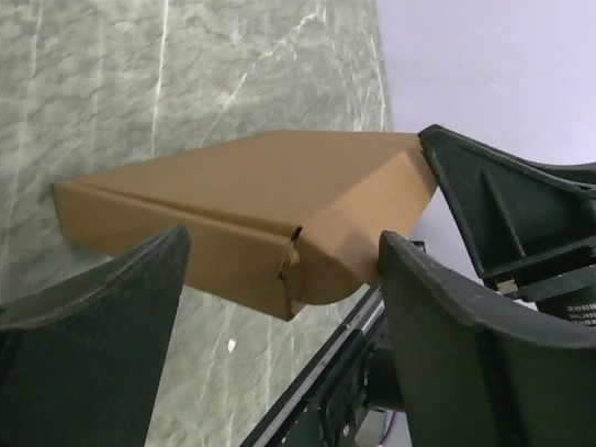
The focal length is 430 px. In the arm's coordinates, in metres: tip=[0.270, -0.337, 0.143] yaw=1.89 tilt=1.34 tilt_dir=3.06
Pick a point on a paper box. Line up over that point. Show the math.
Paper box: pixel (285, 211)
Going straight down, the gripper lands at: (281, 237)
Gap right in the image ≈ 0.003 m
Gap up in the image ≈ 0.009 m
Image right, in the arm's axes = (cos(yaw), sin(yaw)) = (cos(1.89), sin(1.89)) = (-0.314, 0.949)
Image up, in the arm's axes = (-sin(yaw), cos(yaw)) = (-0.949, -0.314)
Move = gap right · image right + gap up · image up = 0.003 · (-0.314, 0.949) + 0.009 · (-0.949, -0.314) = (-0.009, 0.000) m
Target = tip + move = (0.270, -0.337) + (-0.009, 0.000) = (0.261, -0.337) m
Length of the move = √((-0.009)² + 0.000²) = 0.009 m
Lined up to begin with (within 0.02 m)? 0.009 < 0.02, so yes
